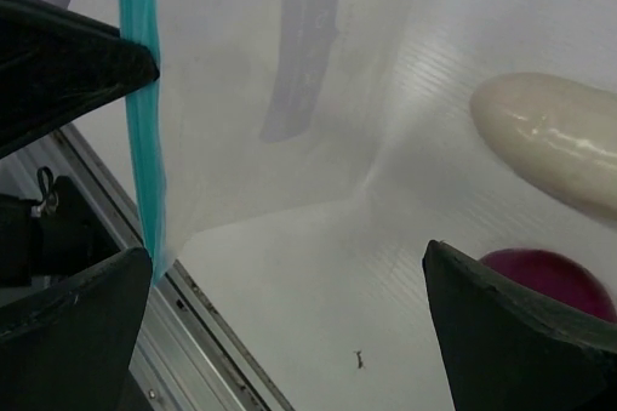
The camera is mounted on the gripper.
Question: How far across, left or right, is the white radish seen at (604, 150) from the jaws?
Answer: right by 14.3 cm

Question: Depth to the white radish seen at (604, 150), please.
Answer: 21.7 cm

